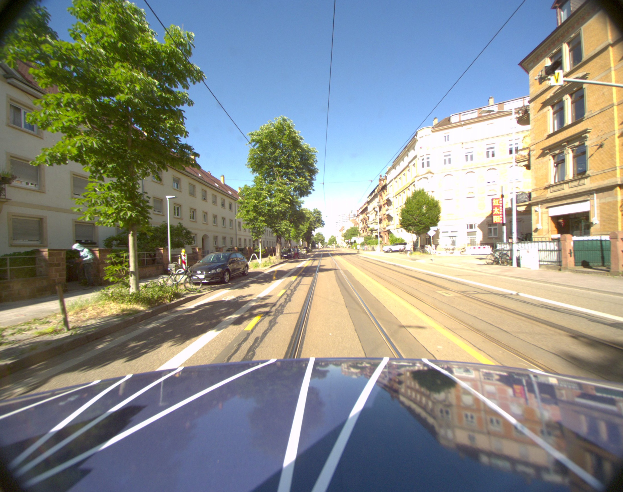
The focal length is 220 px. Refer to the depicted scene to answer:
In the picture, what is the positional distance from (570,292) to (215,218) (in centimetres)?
3379

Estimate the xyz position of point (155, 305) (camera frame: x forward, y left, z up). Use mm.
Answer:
(6093, 4370, -1591)

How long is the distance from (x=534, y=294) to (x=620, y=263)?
4069 mm

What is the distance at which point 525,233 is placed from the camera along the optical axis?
30603 millimetres

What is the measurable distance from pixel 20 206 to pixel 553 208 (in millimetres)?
32419

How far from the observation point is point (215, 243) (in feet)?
103

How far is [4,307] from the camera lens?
639 centimetres

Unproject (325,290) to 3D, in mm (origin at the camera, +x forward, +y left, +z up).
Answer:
(8447, -484, -1604)

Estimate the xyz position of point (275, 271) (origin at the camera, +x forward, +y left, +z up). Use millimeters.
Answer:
(15246, 2596, -1634)

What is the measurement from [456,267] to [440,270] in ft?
4.99

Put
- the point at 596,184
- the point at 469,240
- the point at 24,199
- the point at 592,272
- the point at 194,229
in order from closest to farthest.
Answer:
the point at 592,272
the point at 24,199
the point at 596,184
the point at 194,229
the point at 469,240

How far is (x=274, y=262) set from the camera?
2242 centimetres

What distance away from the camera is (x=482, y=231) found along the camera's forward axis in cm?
3262

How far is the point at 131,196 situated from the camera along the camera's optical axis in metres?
6.14

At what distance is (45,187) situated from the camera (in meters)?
12.2

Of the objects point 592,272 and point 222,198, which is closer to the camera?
point 592,272

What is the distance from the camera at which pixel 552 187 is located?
51.1ft

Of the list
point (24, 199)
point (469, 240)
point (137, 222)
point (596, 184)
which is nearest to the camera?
point (137, 222)

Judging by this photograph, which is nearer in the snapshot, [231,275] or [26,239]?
[231,275]

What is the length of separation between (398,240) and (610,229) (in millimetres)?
28182

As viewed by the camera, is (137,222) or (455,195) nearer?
(137,222)

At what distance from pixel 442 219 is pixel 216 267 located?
35.5 meters

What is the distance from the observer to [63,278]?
311 inches
